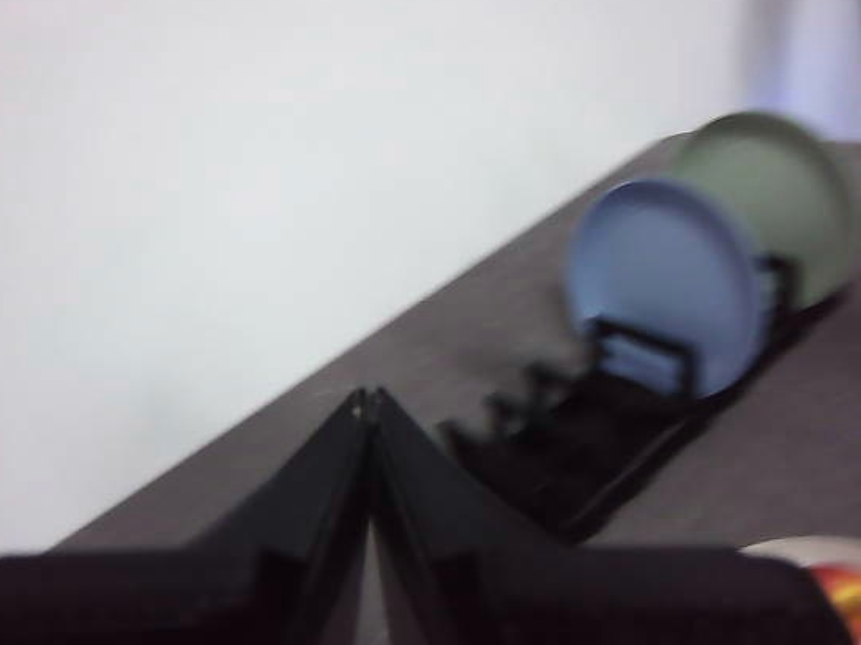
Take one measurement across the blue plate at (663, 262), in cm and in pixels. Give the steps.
Actual span ≈ 19.0 cm
Edge pixels: (578, 229), (765, 329)
Apparent span = √((765 - 578)² + (329 - 229)²) = 212 px
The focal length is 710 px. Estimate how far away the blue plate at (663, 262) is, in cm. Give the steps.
Depth = focal length · actual span / apparent span = 710 · 19.0 / 212 = 63.6 cm
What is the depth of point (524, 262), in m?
0.943
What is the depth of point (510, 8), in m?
0.922
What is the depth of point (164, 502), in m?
0.758
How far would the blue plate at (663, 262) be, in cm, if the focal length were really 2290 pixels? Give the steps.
Depth = focal length · actual span / apparent span = 2290 · 19.0 / 212 = 205.2 cm
